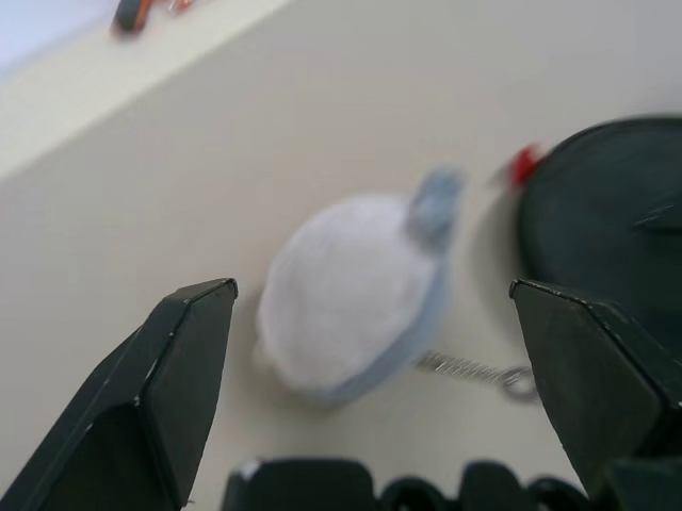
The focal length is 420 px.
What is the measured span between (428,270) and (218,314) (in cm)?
8.6

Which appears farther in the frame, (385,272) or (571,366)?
(385,272)

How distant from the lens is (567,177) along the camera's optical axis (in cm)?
22.7

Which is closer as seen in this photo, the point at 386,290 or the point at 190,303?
the point at 190,303

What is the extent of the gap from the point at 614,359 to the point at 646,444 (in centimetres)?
1.3

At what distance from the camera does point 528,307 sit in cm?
9.9

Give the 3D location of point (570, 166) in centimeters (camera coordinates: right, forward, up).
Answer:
(12.7, 23.1, 5.0)

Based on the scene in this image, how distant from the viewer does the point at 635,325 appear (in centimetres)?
7.1

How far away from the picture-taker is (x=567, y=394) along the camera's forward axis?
0.080m

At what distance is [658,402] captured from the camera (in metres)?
0.059

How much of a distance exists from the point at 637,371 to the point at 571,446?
2.4cm

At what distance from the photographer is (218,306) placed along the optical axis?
92 mm

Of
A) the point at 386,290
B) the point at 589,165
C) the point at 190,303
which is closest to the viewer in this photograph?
the point at 190,303

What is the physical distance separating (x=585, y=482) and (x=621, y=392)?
21 millimetres

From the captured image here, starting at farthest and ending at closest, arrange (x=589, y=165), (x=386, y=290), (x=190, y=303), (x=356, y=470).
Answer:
(x=589, y=165)
(x=386, y=290)
(x=190, y=303)
(x=356, y=470)

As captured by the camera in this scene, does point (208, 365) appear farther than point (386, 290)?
No

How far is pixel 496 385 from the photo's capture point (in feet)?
0.585

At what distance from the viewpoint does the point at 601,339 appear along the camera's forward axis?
0.071 metres

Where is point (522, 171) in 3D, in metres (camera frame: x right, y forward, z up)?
(0.106, 0.246, 0.050)

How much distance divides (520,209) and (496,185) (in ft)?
0.101

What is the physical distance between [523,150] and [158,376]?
25.2 centimetres

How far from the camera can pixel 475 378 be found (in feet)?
0.597

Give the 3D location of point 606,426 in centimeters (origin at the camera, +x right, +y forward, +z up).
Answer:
(4.4, 6.9, -2.8)
